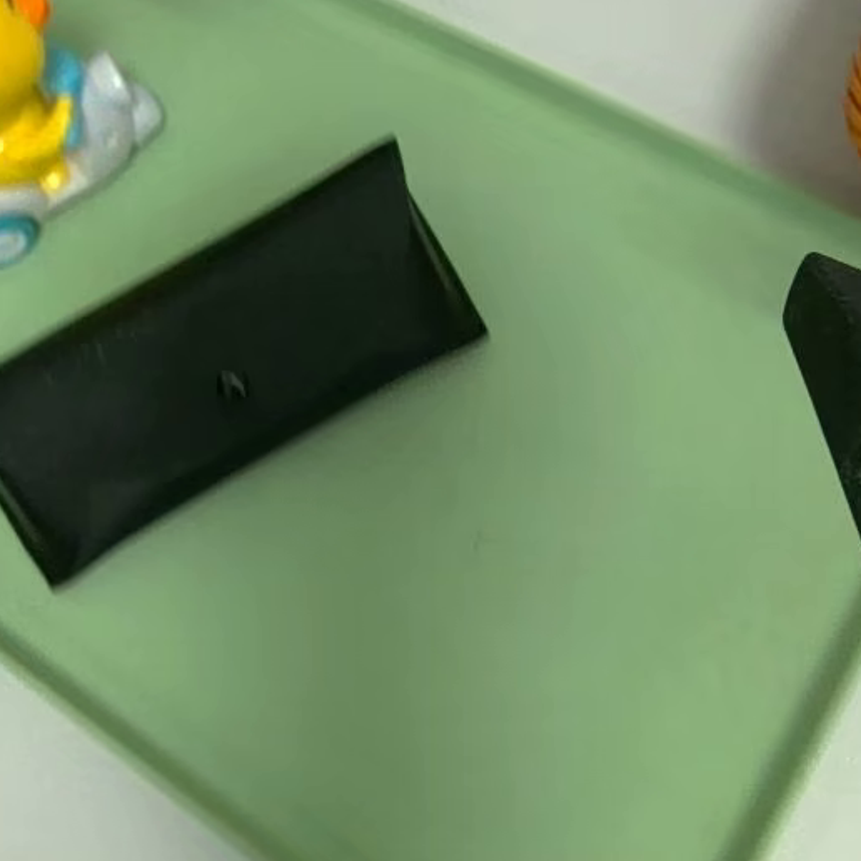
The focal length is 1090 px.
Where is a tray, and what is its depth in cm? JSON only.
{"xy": [466, 653], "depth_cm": 32.9}
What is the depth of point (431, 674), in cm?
32.8
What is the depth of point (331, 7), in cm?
42.3
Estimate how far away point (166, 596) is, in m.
0.347
